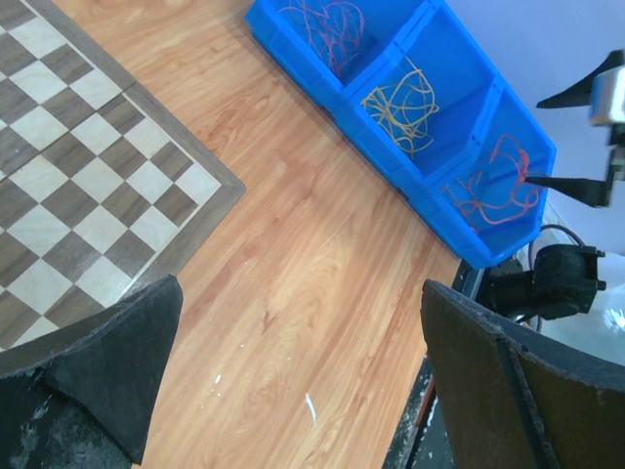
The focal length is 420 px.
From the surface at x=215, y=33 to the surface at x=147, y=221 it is 263 mm.
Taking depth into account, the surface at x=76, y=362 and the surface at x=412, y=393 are 495 mm apart.
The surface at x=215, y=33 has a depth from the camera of 495 mm.
